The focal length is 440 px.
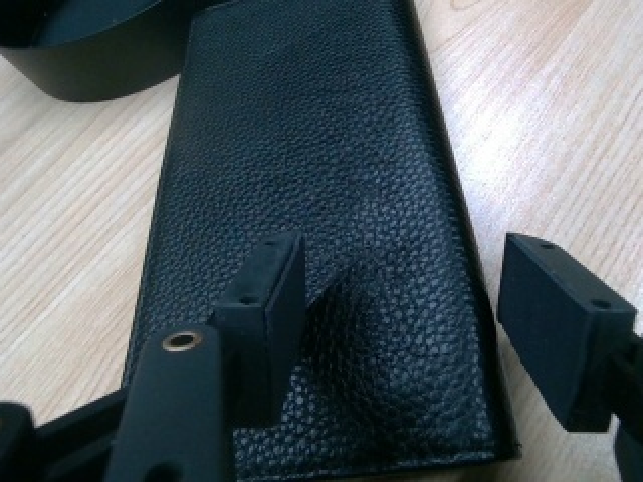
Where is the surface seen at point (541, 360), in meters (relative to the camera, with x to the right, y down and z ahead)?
(0.040, 0.022, 0.075)

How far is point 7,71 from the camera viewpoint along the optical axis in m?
0.263

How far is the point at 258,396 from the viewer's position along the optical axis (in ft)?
0.241

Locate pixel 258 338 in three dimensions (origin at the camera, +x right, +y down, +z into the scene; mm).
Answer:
(-10, 16, 70)

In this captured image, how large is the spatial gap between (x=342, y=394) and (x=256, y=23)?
155 mm

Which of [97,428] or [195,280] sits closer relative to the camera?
[97,428]

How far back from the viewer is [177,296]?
0.366 ft

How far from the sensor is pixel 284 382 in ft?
0.258

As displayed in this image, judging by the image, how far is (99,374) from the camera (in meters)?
0.142

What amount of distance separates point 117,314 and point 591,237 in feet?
0.489

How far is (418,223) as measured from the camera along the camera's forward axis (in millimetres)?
97

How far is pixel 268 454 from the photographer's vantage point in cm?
8.5

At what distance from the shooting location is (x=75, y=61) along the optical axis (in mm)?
198

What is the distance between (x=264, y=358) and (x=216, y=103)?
0.387ft

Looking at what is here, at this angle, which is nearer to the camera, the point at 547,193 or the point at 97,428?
the point at 97,428

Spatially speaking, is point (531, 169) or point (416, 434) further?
point (531, 169)

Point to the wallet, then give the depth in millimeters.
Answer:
(318, 201), 113 millimeters

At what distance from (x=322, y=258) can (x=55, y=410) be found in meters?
0.102
